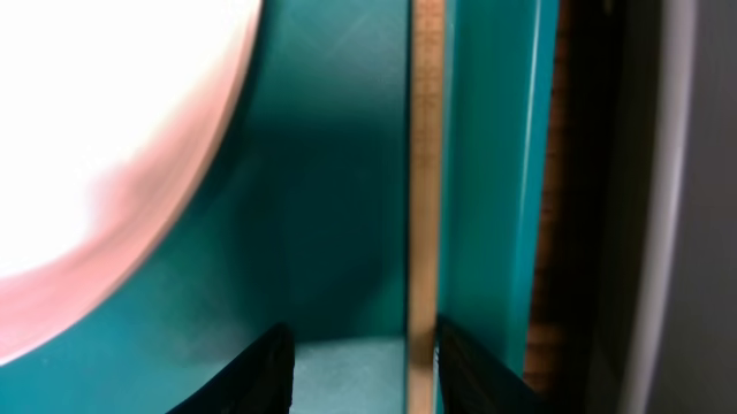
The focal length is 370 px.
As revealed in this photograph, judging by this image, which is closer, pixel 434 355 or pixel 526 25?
pixel 526 25

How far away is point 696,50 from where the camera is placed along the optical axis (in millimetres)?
92

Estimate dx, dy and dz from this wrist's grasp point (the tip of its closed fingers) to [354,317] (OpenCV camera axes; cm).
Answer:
(-0.3, -0.5, 0.5)

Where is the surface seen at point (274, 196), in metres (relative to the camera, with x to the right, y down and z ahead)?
(-0.022, -0.002, 0.093)

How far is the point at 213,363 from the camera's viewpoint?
0.328 feet

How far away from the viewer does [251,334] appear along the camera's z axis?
3.91 inches

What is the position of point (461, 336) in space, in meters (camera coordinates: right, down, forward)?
(0.021, 0.029, 0.083)

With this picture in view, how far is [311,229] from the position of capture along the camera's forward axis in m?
0.095

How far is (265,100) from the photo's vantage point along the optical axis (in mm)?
88

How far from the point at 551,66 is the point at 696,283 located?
7.5cm

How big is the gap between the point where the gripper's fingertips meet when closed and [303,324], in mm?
17

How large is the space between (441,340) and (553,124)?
0.199 feet

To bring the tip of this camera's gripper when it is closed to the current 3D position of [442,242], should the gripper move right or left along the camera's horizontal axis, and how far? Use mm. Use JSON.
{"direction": "right", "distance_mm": 20}

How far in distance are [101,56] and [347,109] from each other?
56 millimetres

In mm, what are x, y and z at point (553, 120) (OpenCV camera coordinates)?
(47, -21, 92)

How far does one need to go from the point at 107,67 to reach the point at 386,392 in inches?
4.23

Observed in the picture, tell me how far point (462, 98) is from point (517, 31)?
0.018 meters

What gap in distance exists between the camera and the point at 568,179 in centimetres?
9.6

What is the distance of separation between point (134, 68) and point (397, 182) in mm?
66

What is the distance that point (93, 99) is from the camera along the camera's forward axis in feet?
0.276

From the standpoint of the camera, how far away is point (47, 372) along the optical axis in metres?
0.099

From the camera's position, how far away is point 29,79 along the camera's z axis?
0.083m
